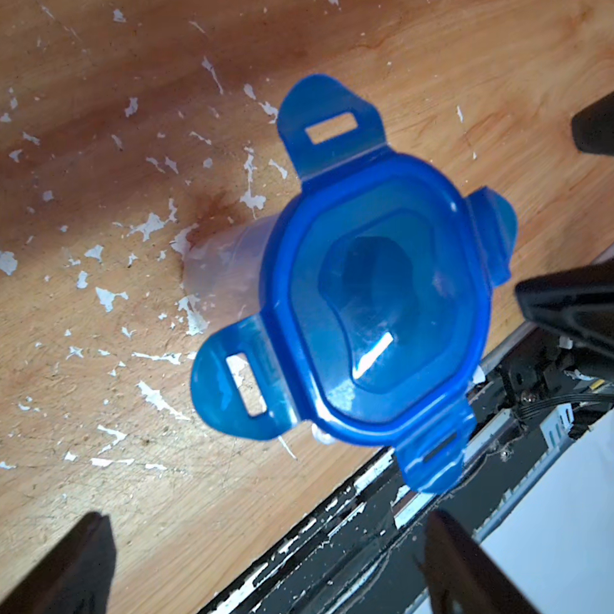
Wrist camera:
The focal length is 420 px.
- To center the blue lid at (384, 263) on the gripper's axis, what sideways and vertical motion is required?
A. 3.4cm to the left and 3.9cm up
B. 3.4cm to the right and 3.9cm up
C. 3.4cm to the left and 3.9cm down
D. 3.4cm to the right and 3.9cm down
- B
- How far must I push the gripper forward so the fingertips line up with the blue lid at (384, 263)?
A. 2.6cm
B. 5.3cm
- B
